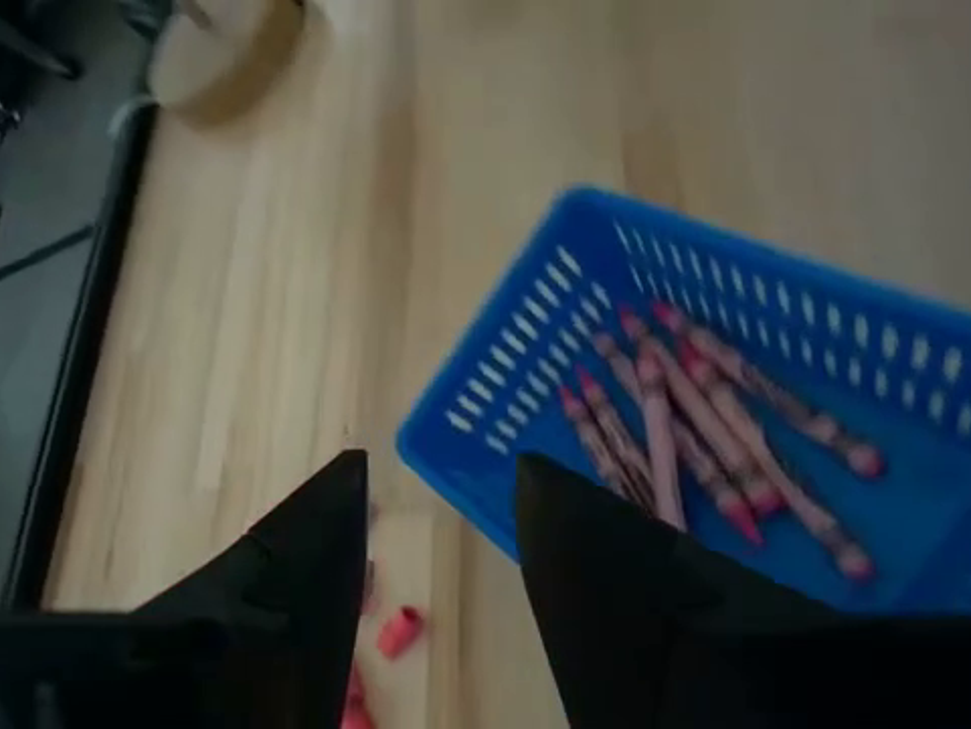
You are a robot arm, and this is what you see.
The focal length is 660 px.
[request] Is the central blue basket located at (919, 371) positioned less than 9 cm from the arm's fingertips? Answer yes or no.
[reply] no
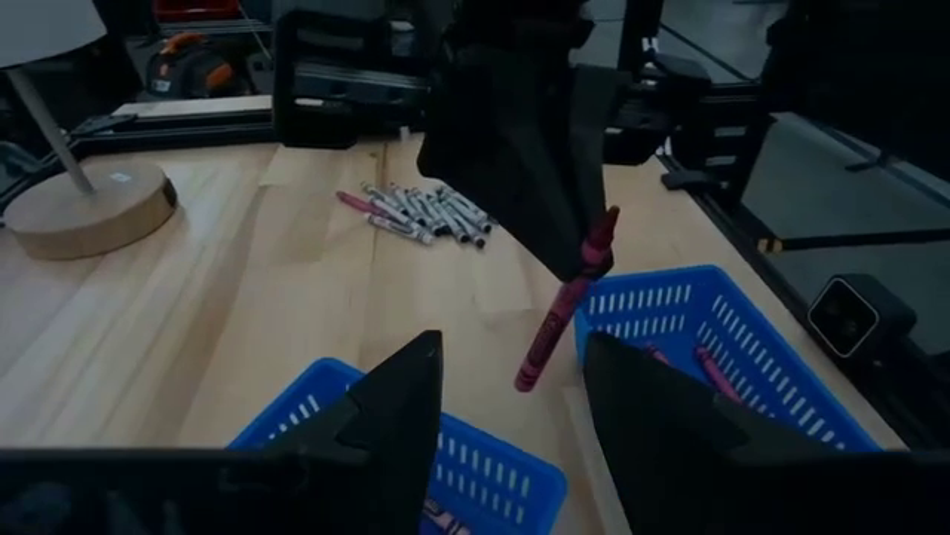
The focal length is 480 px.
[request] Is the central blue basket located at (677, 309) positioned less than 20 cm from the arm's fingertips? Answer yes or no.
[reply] no
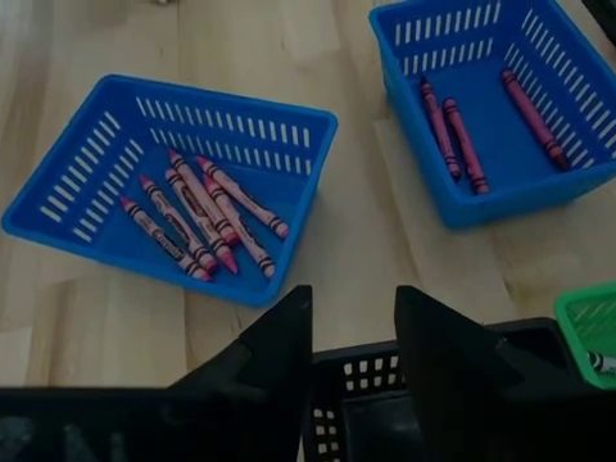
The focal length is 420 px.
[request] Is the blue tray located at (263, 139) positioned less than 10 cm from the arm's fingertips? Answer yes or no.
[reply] no
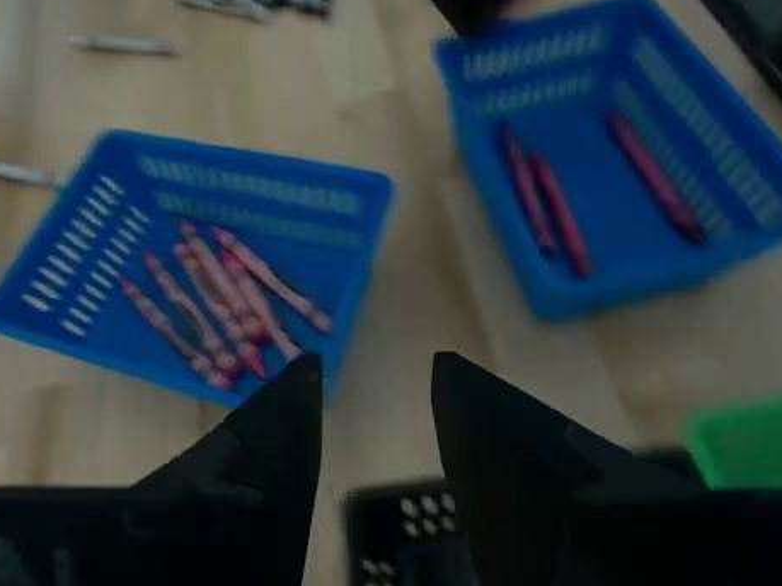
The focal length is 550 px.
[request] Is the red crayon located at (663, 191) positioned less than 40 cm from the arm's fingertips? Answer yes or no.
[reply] yes
